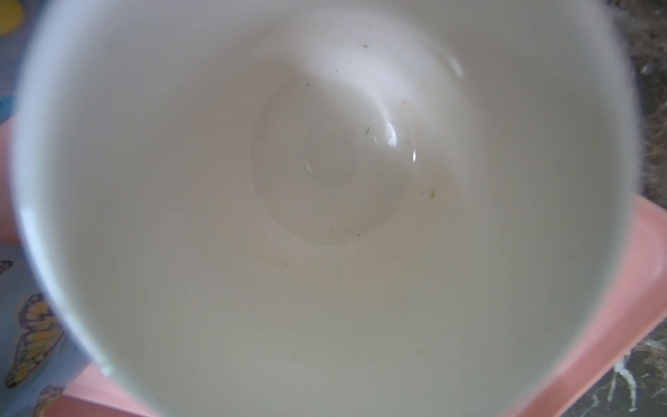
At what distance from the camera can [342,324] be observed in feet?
0.217

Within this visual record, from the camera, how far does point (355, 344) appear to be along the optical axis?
0.200ft

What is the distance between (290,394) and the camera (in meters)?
0.060

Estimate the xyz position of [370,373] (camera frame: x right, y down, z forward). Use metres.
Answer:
(0.009, 0.036, 0.055)

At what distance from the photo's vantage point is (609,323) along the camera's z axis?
0.479ft

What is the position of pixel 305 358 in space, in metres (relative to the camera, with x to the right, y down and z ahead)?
(-0.007, 0.035, 0.058)

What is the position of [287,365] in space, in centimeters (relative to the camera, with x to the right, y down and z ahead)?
(-1.1, 3.5, 5.4)

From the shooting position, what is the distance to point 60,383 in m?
0.114

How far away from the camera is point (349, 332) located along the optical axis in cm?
6.4

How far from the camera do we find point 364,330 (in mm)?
63

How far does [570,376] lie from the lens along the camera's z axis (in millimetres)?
155

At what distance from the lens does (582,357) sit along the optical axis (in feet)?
0.502
